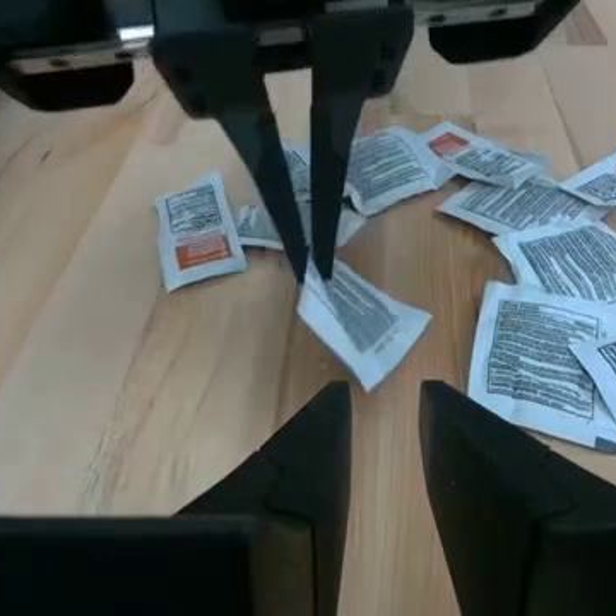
Query: Robot self-check: advance 14 centimeters in gripper direction; still short of the white packet at 529,384?
A: Yes B: No
Result: B
Query: Looking at the image, does the white packet at 529,384 sit to the right of the end effector?
A: Yes B: No
Result: A
